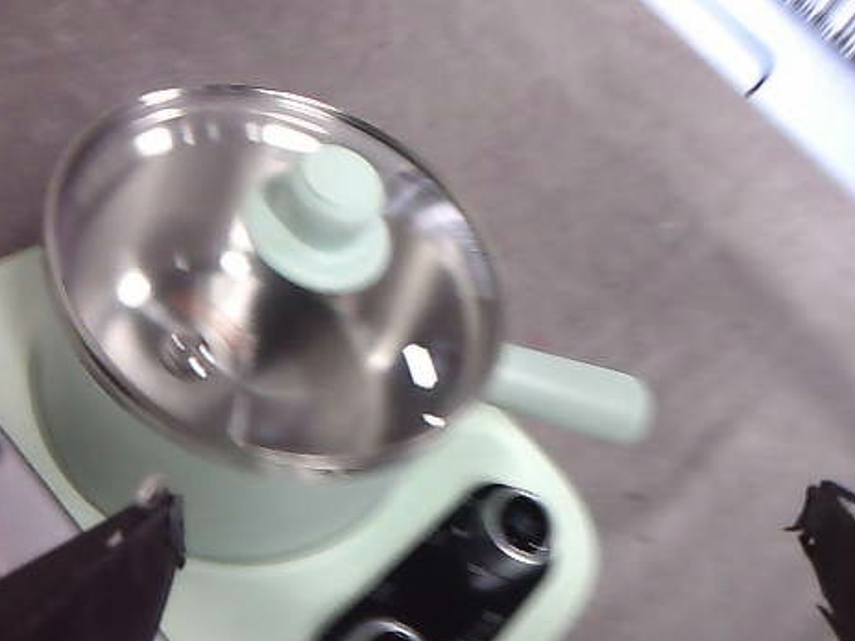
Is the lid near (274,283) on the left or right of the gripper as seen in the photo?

Left.

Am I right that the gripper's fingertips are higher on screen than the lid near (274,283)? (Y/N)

N.

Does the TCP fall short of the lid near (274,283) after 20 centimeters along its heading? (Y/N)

N.

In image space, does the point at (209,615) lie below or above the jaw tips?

Below.

